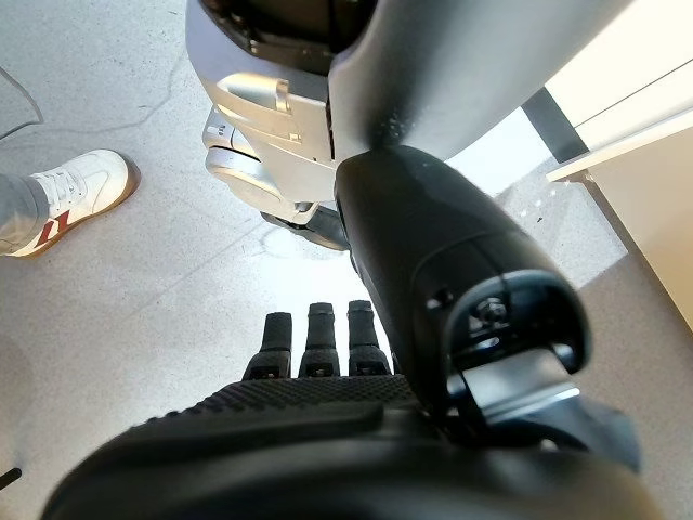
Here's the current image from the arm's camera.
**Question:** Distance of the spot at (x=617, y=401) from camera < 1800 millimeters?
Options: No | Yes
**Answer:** Yes

